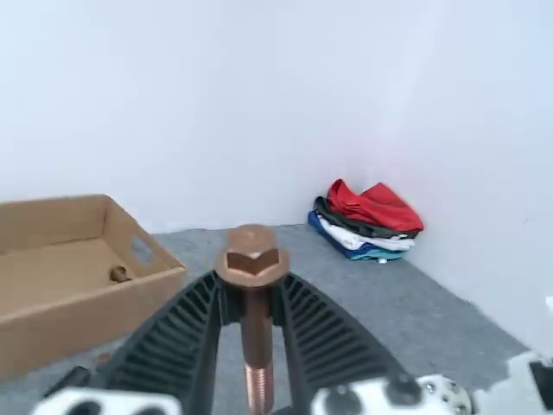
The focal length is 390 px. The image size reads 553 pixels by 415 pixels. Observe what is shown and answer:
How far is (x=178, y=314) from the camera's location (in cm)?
10.4

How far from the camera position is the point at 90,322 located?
0.36m

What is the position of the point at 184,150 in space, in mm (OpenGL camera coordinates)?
(-133, 84, -570)

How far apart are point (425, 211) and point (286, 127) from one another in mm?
321

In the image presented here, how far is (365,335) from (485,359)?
0.57 m

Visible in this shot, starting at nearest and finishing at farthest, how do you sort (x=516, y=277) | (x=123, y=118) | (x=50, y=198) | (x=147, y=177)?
(x=50, y=198) < (x=123, y=118) < (x=147, y=177) < (x=516, y=277)

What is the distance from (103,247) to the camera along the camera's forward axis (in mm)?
519

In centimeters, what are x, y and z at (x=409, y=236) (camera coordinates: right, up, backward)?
(25.8, -5.6, -75.2)

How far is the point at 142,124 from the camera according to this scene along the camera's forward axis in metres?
0.52

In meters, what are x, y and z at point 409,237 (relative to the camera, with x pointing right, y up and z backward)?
(0.260, -0.058, -0.754)

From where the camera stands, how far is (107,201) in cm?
51.0

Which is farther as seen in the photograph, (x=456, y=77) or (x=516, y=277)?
(x=456, y=77)

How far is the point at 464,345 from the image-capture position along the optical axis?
22.57 inches

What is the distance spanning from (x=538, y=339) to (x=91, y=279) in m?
0.66

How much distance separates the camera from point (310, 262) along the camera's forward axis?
0.66 m

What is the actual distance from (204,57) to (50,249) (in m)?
0.31

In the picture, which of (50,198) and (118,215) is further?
(118,215)

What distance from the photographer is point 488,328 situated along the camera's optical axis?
2.093 feet

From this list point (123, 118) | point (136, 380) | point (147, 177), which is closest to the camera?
point (136, 380)

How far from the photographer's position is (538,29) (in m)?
0.58

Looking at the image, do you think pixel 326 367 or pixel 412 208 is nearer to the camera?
pixel 326 367

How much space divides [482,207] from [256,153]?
0.40m

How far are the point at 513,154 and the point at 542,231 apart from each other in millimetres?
127
